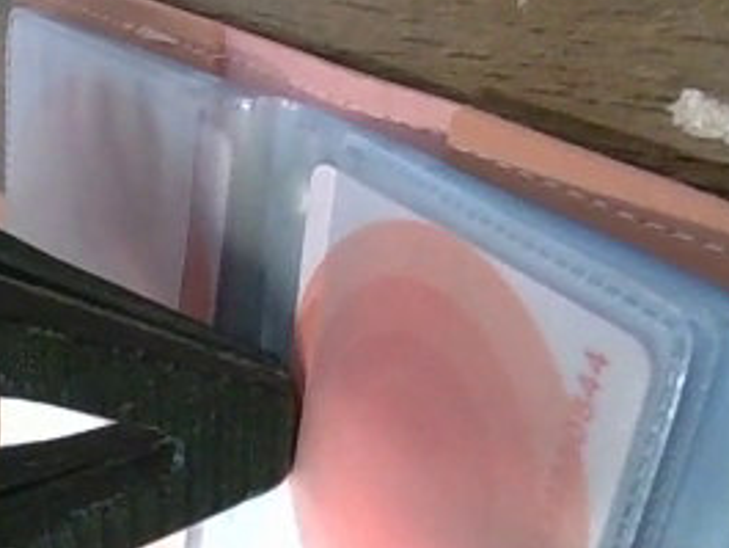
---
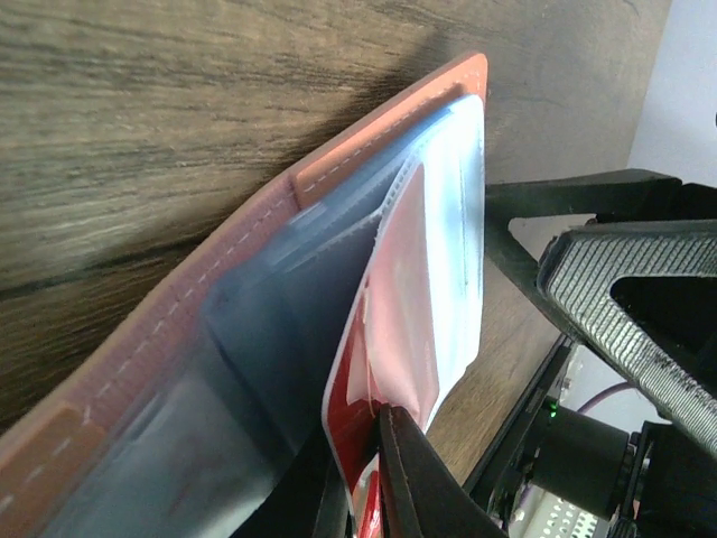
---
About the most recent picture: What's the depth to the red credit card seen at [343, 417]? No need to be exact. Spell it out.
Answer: eight centimetres
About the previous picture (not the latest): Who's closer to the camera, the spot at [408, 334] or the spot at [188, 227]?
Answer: the spot at [408, 334]
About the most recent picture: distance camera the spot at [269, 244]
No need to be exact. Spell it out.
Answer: eight centimetres
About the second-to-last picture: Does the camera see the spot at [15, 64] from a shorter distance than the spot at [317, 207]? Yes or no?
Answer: no
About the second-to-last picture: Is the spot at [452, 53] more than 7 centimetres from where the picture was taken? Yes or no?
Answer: yes
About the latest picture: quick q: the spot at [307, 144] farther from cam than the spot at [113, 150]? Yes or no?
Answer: yes
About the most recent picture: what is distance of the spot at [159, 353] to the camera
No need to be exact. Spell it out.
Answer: six centimetres
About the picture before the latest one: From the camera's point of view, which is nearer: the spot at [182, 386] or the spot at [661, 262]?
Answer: the spot at [661, 262]
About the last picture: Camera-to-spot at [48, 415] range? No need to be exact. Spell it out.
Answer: five centimetres
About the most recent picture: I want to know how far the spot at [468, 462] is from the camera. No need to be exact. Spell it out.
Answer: twenty-four centimetres
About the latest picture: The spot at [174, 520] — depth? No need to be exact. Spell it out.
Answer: seven centimetres
